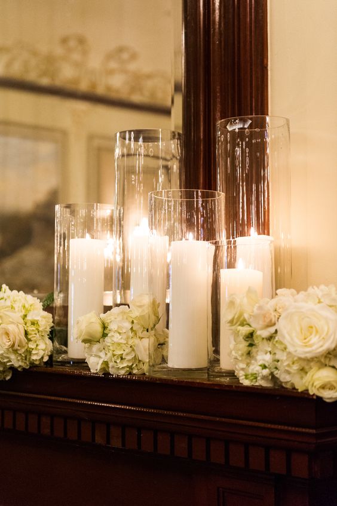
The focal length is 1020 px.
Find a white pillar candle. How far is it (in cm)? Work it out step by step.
Position in the image: (188, 305)
Endpoints: (187, 367), (189, 241)
Span in pixels = √((189 - 187)² + (367 - 241)²) = 126 px
Physical span ≈ 16.7 cm
Depth = focal length · physical span / span in pixels = 1020 · 16.7 / 126 = 135.2 cm
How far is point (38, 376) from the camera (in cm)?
144.7
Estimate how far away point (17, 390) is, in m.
1.475
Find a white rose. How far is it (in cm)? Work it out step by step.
Position in the image: (145, 310)
Endpoints: (138, 295), (153, 327)
Span in pixels = √((153 - 138)² + (327 - 295)²) = 35 px
Physical span ≈ 4.8 cm
Depth = focal length · physical span / span in pixels = 1020 · 4.8 / 35 = 139.9 cm
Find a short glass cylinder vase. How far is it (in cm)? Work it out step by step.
Position in the image: (183, 277)
Endpoints: (175, 376), (186, 189)
Span in pixels = √((186 - 175)² + (376 - 189)²) = 187 px
Physical span ≈ 24.8 cm
Depth = focal length · physical span / span in pixels = 1020 · 24.8 / 187 = 135.3 cm
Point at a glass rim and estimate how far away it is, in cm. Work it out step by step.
Position in the image: (210, 193)
Endpoints: (149, 194), (225, 195)
Span in pixels = √((225 - 149)² + (195 - 194)²) = 76 px
Physical span ≈ 10.3 cm
Depth = focal length · physical span / span in pixels = 1020 · 10.3 / 76 = 138.2 cm
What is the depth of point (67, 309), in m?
1.537
